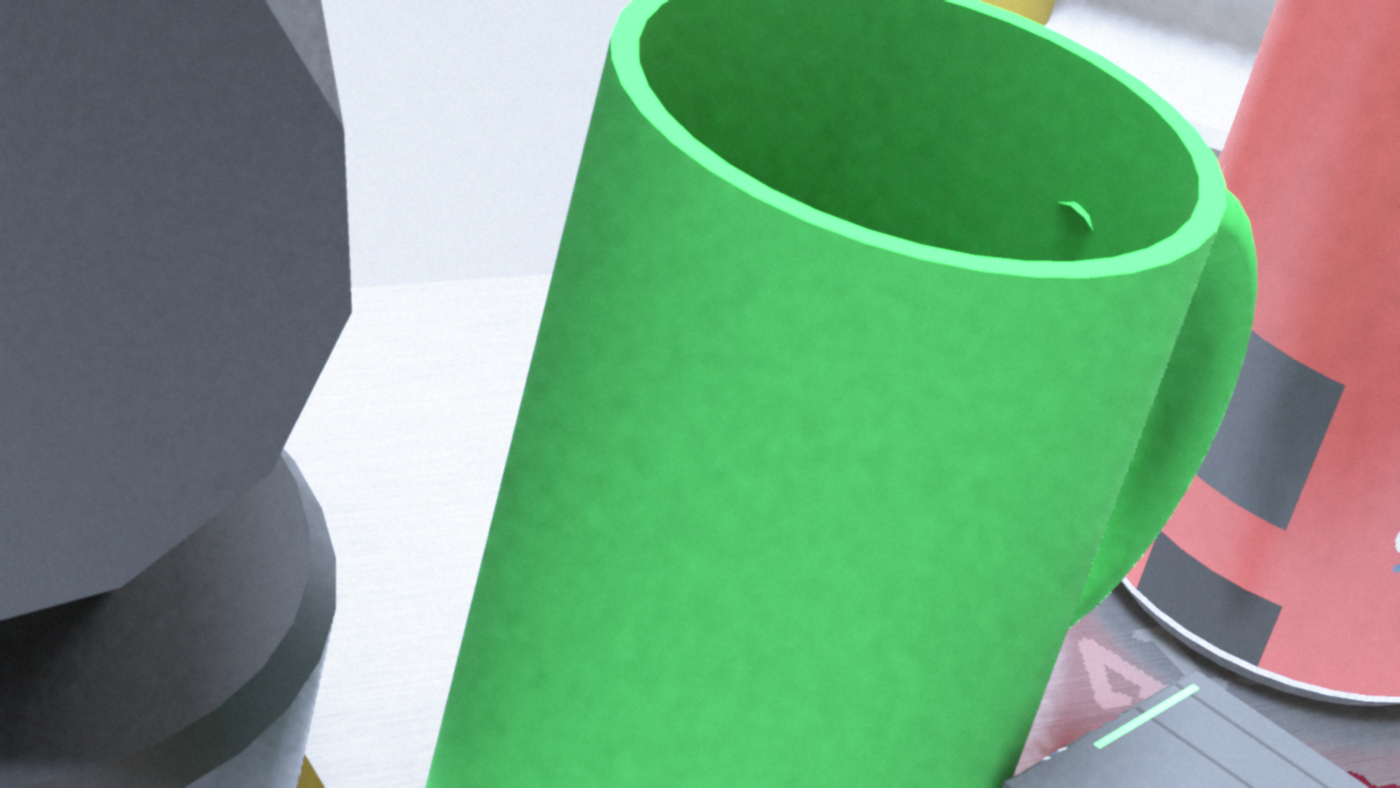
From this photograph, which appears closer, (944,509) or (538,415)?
(944,509)

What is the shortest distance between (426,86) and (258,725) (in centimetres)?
174.6

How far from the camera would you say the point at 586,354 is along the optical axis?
336 millimetres

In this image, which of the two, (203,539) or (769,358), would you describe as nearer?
(769,358)

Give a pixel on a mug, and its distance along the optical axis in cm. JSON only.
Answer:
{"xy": [842, 400], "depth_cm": 31.8}

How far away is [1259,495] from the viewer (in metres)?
0.441

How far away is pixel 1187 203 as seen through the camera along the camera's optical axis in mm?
344

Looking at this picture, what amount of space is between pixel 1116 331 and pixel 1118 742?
6.9cm

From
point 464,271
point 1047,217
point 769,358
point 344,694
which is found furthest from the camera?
point 464,271

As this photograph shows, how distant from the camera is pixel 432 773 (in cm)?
38.4

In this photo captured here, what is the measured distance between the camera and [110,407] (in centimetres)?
29.9

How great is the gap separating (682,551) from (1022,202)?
7.0 centimetres

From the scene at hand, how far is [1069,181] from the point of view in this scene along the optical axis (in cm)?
36.7

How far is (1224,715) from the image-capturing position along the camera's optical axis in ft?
1.248

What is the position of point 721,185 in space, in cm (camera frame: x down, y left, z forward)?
(-2.1, -0.2, 31.4)

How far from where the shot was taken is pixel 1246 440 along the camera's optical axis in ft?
1.443

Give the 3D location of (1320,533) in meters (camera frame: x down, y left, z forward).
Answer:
(0.020, -0.088, 0.439)

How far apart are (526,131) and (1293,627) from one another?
5.334 feet
